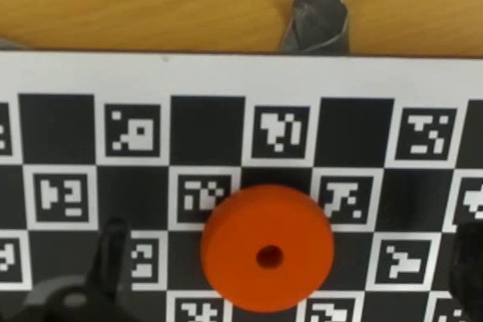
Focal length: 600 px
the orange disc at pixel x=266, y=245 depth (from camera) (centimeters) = 16.3
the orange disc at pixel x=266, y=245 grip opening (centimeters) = 3.6
